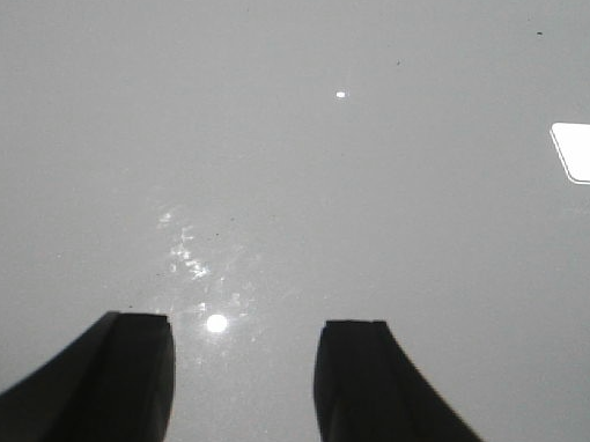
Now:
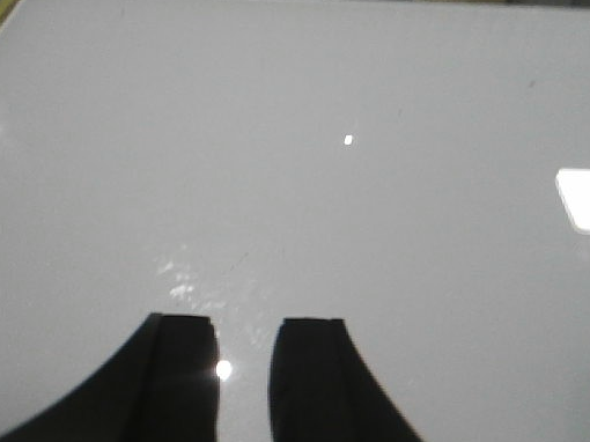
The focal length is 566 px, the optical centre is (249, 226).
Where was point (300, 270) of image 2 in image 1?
[291, 236]
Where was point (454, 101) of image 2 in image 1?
[454, 52]
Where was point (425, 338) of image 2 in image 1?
[426, 308]
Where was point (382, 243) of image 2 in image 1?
[379, 206]
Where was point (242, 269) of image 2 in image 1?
[229, 235]
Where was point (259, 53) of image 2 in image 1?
[245, 1]
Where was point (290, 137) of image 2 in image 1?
[280, 91]
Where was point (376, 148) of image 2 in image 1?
[372, 103]
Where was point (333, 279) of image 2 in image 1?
[327, 245]
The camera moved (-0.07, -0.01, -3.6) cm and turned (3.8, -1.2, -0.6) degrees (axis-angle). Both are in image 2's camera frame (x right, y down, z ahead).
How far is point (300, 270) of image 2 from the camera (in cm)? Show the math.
Same point in image 1: (291, 236)
Lens distortion: small
With the camera's turn undone = (291, 236) rotated by (-3.8, 1.2, 0.6) degrees = (303, 274)
Parallax in y = 274 - 270 = 4 px, too small to triangulate
Depth ≈ 44.6 cm
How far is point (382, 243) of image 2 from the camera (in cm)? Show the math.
Same point in image 1: (379, 206)
Lens distortion: small
With the camera's turn undone = (379, 206) rotated by (-3.8, 1.2, 0.6) degrees = (392, 245)
Parallax in x = 392 - 382 = 10 px
Pixels from centre = 392 - 249 = 143 px
Depth = (focal length × move right - pixels from centre × move ahead) / parallax = (566 × (-0.07) - 143 × (-3.6)) / 10 = (-39.62 - (-514.8)) / 10 = 475.18 / 10 = 47.5 cm
